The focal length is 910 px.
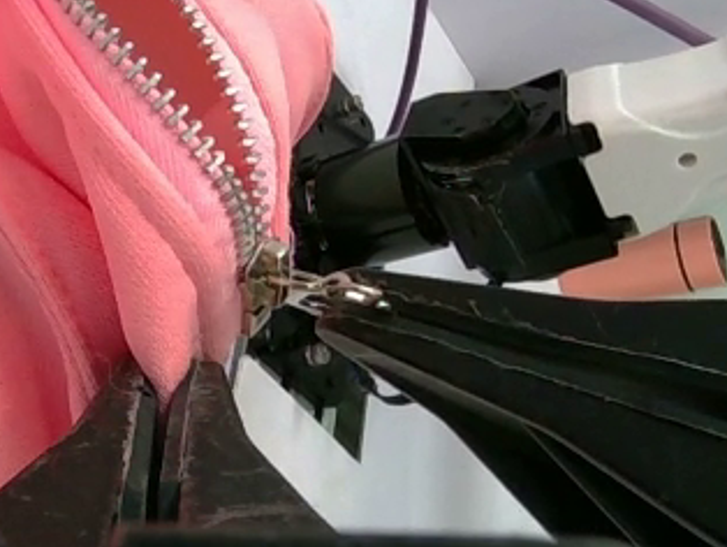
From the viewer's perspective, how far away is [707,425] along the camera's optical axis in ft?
0.428

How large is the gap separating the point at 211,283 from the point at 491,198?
0.283 m

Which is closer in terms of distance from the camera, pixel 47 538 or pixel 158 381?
pixel 47 538

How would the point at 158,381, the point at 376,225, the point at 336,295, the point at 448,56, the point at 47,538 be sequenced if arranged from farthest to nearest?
the point at 448,56 → the point at 376,225 → the point at 336,295 → the point at 158,381 → the point at 47,538

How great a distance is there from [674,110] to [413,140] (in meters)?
0.109

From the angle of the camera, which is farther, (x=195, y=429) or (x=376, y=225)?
(x=376, y=225)

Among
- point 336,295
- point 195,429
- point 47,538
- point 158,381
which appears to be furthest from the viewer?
point 336,295

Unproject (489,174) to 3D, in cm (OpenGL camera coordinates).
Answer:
(5.2, 4.2, -40.0)

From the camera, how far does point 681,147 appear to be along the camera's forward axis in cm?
38.4

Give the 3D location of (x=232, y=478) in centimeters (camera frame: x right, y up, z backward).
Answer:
(-1.4, -2.1, -9.3)

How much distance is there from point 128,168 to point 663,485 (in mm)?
86

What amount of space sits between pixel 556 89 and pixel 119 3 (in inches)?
11.35

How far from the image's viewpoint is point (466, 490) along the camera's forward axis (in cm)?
60.6

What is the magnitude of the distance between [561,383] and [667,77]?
0.915ft

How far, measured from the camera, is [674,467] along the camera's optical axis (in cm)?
13.1

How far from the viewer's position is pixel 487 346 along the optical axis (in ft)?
0.479

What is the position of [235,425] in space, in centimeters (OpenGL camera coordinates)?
(-1.6, -1.9, -11.2)

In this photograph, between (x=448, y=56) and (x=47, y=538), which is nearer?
(x=47, y=538)

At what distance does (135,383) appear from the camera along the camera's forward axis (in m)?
0.127

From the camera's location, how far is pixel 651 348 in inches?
5.33

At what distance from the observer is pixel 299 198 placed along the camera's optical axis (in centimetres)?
46.9

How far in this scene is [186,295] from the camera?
5.17 inches

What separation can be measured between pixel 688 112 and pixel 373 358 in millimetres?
263
